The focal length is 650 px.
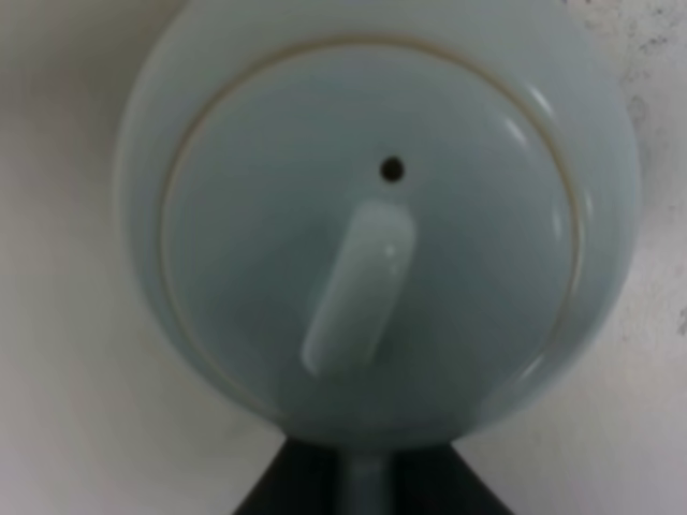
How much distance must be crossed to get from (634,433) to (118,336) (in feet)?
0.416

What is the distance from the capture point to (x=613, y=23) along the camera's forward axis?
0.128m

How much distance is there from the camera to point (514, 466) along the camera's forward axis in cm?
16.1

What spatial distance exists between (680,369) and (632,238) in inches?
1.34

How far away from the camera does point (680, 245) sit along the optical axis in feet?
0.460

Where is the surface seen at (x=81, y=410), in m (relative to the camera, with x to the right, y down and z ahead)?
(-0.069, 0.041, 0.174)

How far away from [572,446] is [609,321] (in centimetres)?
3.3

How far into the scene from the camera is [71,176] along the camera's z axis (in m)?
0.154

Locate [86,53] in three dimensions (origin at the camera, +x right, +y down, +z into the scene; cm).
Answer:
(-5.6, -4.4, 14.4)

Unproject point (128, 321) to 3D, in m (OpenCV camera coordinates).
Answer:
(-0.053, 0.017, 0.163)

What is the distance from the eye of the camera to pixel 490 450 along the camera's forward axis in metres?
0.161

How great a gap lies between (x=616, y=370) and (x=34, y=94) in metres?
0.146

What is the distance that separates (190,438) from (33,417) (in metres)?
0.044

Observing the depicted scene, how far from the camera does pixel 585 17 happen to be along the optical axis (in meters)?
0.128

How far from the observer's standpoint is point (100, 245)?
15.8cm

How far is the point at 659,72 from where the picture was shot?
0.130 metres

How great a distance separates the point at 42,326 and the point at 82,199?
3.7cm

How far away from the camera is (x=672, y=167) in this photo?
0.444 feet
